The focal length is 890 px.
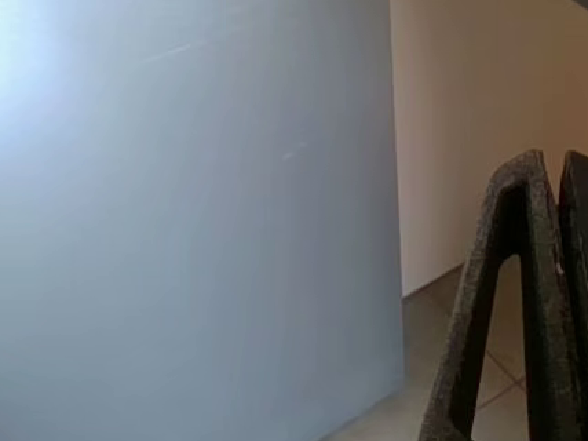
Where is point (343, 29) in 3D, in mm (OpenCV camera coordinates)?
(45, -165, 773)

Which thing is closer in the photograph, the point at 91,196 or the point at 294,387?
the point at 91,196

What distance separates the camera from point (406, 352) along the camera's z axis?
1.225 m

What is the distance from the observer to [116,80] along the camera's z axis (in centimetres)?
69.9

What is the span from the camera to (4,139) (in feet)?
2.241

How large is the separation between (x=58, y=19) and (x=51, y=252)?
20.0 cm

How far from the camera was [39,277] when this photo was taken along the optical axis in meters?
0.771

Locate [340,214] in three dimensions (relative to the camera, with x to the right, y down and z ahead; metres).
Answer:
(0.051, -0.007, 0.911)

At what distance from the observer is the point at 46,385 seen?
84.7cm

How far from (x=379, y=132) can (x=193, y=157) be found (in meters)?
0.192

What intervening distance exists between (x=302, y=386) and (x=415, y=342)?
236 mm

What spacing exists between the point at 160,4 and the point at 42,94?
0.342 feet

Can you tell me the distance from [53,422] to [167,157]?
289 mm

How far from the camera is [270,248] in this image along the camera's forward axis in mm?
888

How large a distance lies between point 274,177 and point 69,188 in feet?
0.607

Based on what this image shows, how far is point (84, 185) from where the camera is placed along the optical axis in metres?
0.739

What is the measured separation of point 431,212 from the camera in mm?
1109

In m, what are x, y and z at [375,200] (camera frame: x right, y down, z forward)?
(0.087, -0.021, 0.927)

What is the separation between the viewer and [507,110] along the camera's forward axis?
1.063m
